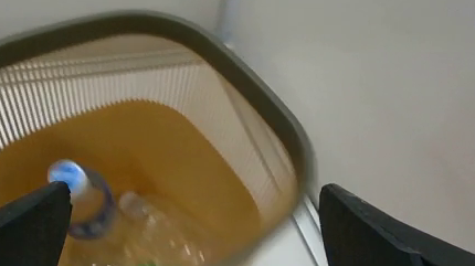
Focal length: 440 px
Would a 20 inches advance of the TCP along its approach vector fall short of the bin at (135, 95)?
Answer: No
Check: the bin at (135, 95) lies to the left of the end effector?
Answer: Yes
